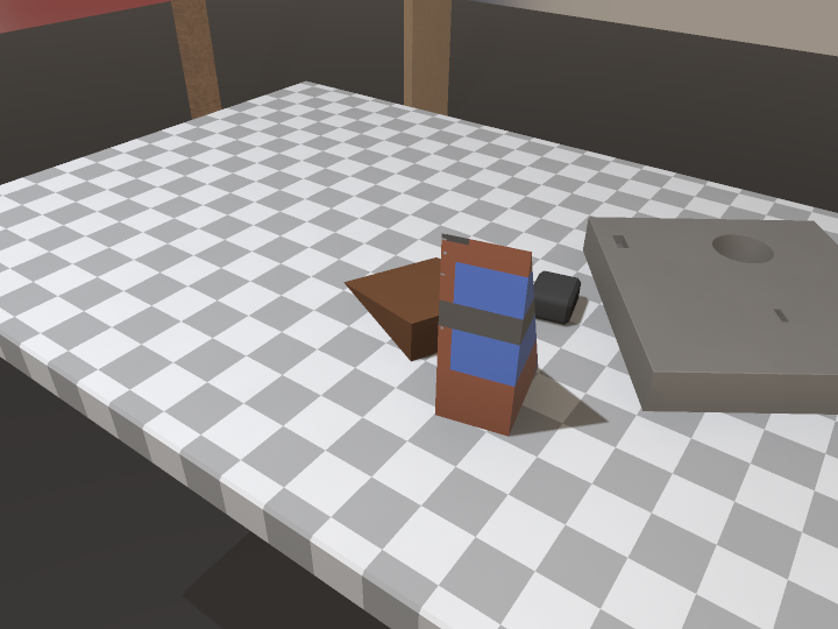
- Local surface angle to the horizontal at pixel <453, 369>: 90 deg
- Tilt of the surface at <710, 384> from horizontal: 90 deg
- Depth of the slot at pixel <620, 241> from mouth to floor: 6 mm
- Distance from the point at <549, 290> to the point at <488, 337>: 127 mm
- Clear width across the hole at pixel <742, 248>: 41 mm
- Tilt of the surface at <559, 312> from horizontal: 90 deg
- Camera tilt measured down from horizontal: 35 deg
